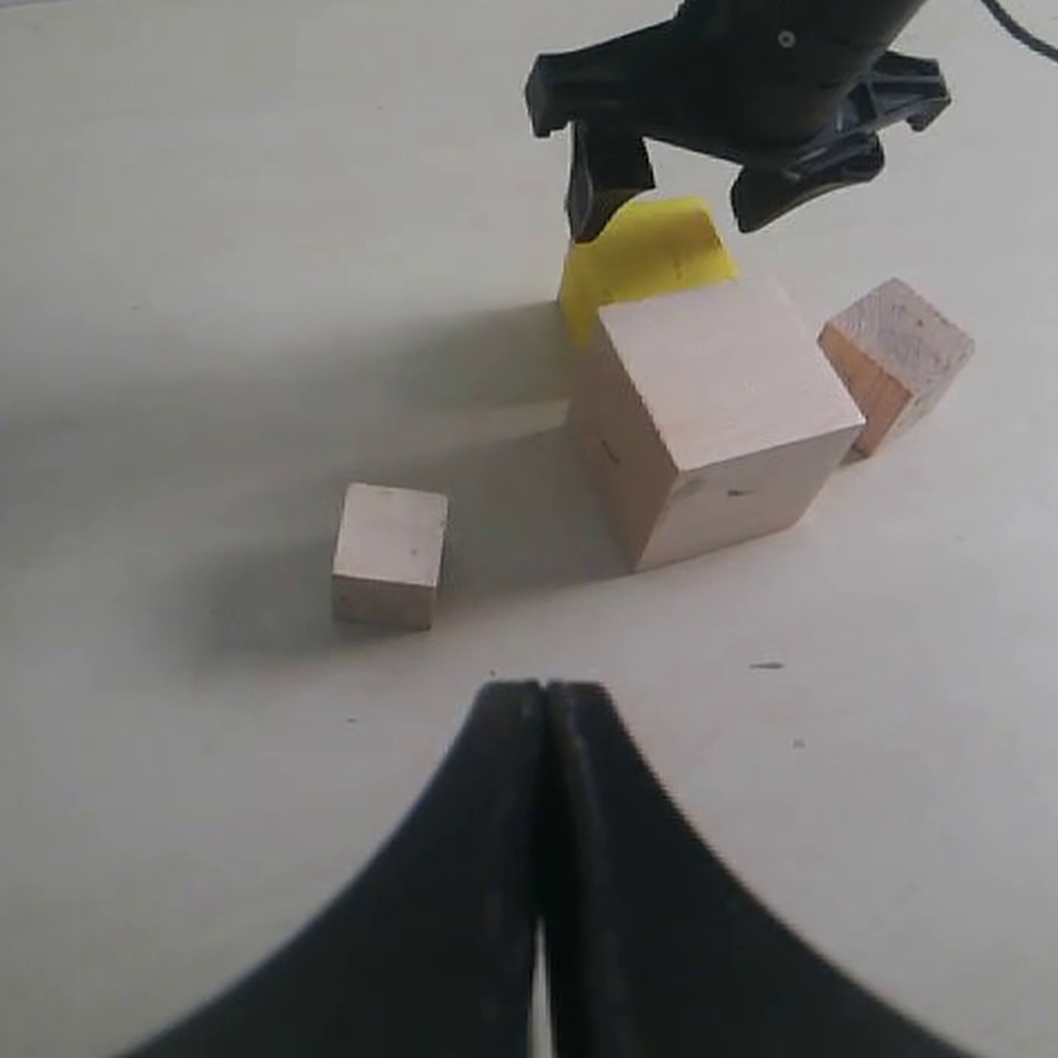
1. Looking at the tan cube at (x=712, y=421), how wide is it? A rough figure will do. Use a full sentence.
The span of the tan cube at (x=712, y=421) from edge to edge is 0.11m.
